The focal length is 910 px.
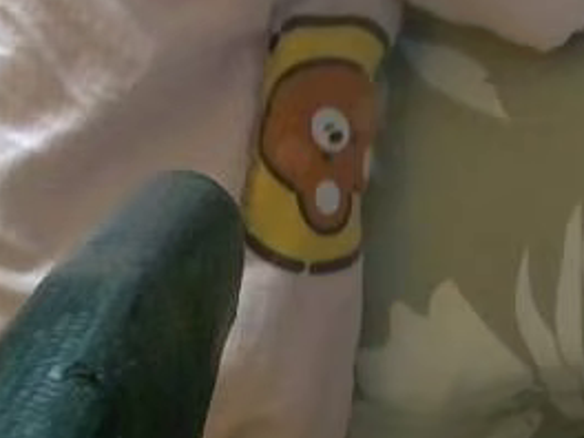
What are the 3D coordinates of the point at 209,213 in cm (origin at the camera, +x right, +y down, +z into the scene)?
(-0.9, -0.1, 9.7)

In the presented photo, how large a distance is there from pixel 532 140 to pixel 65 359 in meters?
0.216

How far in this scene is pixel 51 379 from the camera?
0.066 metres

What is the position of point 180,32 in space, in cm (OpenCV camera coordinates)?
(-2.8, -4.7, 22.8)

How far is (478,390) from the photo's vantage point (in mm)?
282

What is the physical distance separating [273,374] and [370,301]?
44 millimetres

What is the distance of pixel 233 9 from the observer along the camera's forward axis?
233 mm

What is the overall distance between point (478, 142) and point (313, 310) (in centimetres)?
7.3

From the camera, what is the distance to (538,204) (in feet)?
0.860

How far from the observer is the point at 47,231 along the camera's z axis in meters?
0.236

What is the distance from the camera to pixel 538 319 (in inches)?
10.55

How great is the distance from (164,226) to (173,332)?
12 mm

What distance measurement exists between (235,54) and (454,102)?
0.073 metres

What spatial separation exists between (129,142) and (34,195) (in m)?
0.026

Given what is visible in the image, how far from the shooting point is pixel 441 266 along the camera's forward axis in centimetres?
27.4

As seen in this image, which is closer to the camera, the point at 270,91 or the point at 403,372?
the point at 270,91

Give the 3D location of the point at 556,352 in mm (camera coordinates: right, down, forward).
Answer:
(82, 42, 270)

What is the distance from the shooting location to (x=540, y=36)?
0.246 meters

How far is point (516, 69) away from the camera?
26.3 centimetres

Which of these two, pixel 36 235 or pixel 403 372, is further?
pixel 403 372
